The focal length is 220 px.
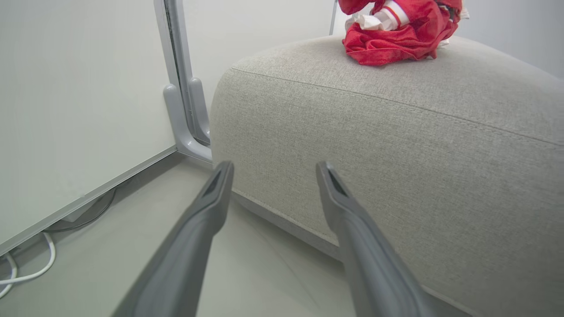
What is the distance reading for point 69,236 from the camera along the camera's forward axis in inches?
17.38

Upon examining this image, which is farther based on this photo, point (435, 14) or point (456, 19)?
point (456, 19)

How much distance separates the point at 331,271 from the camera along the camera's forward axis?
1.366 ft

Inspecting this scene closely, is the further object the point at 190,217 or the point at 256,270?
the point at 256,270

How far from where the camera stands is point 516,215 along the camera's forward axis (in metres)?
0.190

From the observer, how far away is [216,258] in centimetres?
42.8

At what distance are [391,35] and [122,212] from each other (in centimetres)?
64.4

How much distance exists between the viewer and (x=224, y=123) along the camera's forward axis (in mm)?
353

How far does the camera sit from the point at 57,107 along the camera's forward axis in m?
0.355

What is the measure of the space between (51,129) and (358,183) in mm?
511

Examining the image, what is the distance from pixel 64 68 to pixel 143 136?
7.98 inches

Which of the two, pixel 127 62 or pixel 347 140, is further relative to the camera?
pixel 127 62

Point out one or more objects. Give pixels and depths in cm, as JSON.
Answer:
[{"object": "grey seat", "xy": [396, 145], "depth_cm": 22.8}]

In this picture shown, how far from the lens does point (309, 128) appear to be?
0.272 meters

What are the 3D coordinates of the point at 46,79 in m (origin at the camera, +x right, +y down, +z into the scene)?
(-0.386, -0.119, 0.330)

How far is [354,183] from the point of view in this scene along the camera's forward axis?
0.871ft

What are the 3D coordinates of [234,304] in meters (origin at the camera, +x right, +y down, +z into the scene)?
(-0.083, 0.263, 0.363)

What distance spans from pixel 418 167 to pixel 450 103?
0.237 feet
